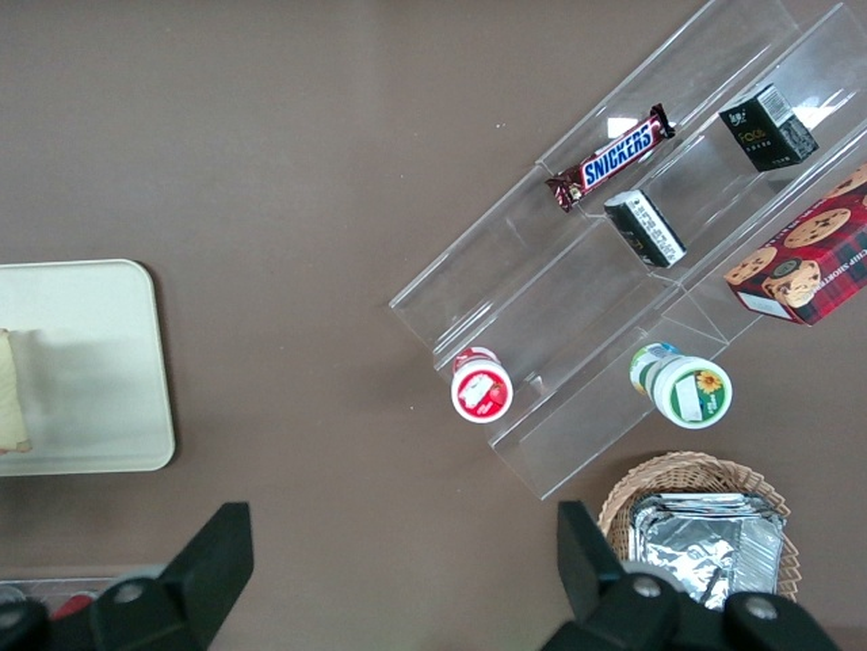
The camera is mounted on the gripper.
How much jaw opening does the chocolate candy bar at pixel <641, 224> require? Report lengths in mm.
36 millimeters

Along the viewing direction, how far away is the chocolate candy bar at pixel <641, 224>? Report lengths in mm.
433 millimeters

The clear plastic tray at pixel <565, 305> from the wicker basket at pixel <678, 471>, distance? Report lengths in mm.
237 millimeters

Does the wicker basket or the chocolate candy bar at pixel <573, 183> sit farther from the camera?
the wicker basket

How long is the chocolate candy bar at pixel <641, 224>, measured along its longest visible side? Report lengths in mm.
72 millimeters

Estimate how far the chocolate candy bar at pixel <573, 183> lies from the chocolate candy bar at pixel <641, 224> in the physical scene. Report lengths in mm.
98 millimeters

